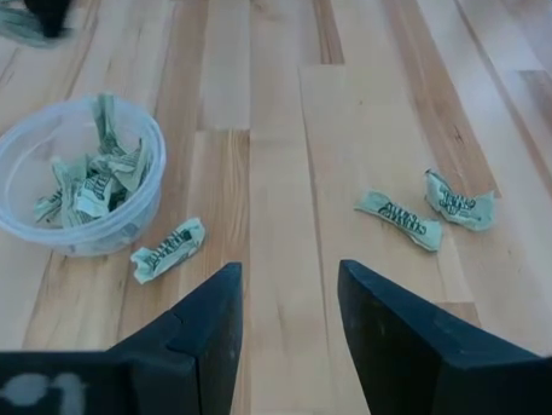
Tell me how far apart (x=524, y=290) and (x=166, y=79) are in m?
0.319

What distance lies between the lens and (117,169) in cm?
25.2

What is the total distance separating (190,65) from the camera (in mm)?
358

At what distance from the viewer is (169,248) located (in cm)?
24.3

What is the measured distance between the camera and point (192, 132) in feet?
1.023

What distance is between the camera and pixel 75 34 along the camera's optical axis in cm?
38.5

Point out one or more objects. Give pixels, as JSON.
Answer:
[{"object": "small clear cup", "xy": [73, 171]}]

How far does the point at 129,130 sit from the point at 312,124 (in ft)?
0.467

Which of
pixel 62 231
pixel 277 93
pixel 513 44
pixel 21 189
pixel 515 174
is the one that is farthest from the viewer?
pixel 513 44

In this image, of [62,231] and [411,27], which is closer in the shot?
[62,231]

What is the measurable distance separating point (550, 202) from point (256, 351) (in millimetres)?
230

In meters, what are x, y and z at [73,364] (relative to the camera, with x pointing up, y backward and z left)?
(-0.014, -0.034, 0.018)

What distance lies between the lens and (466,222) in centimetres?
26.4

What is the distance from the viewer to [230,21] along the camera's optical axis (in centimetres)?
40.0

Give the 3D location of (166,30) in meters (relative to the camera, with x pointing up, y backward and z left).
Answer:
(0.178, -0.390, 0.111)

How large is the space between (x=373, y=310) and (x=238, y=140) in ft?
0.795

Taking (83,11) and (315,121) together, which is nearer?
(315,121)

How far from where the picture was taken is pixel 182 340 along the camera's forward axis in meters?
0.062
